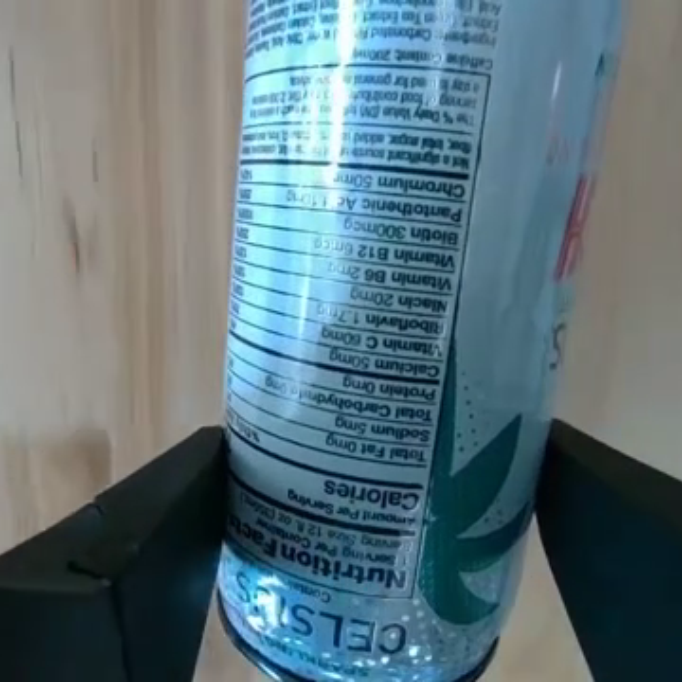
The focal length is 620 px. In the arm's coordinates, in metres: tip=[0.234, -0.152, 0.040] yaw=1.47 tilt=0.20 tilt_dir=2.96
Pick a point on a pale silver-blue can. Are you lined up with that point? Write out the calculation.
Pale silver-blue can: pixel (374, 285)
Going straight down, the gripper lands at: (379, 453)
Error right in the picture ≈ -0.003 m
Error up in the picture ≈ 0.031 m
Picture right, in the arm's axes = (cos(yaw), sin(yaw)) = (cos(1.47), sin(1.47)) = (0.101, 0.995)
Picture up, in the arm's axes = (-sin(yaw), cos(yaw)) = (-0.995, 0.101)
Move = error right × picture right + error up × picture up = -0.003 × (0.101, 0.995) + 0.031 × (-0.995, 0.101) = (-0.031, 0.000) m
New position = tip + move = (0.234, -0.152) + (-0.031, 0.000) = (0.203, -0.152) m
Distance to move = √((-0.031)² + 0.000²) = 0.031 m
Lined up (within 0.02 m)? 0.031 ≥ 0.02, so no
